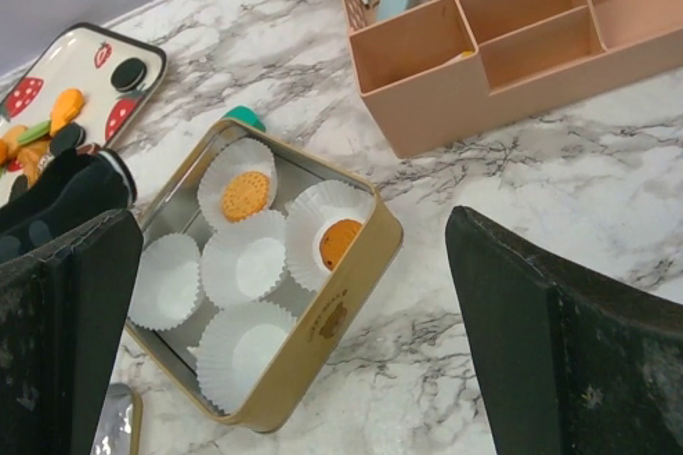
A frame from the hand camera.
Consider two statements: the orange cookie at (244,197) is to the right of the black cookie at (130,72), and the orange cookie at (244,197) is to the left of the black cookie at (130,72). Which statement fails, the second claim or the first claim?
the second claim

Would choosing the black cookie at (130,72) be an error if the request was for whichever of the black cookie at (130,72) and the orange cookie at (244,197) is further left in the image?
no

